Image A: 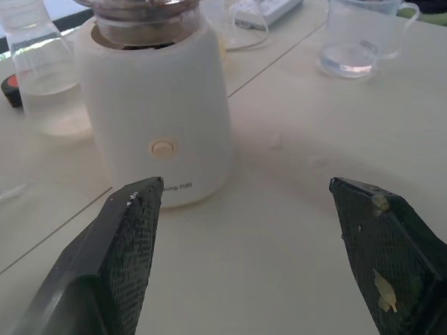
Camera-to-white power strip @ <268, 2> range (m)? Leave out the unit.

0.564

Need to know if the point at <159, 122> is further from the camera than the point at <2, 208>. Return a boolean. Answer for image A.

False

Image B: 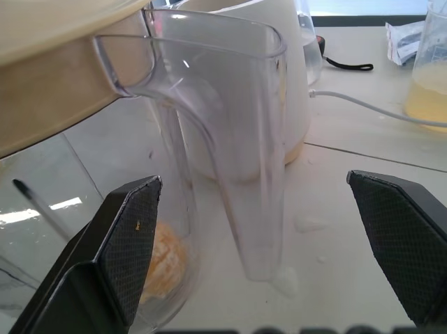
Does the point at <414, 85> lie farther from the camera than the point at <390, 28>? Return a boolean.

False

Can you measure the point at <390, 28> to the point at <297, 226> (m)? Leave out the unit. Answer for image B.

0.413

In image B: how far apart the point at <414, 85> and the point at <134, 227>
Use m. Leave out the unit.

0.327

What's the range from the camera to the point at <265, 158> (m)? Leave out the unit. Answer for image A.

0.329

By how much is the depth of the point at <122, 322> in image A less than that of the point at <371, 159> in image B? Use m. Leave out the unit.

0.195

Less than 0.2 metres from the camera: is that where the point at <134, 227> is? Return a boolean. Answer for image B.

True

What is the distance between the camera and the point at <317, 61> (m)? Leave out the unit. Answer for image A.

0.473

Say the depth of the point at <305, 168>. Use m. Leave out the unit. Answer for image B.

0.264

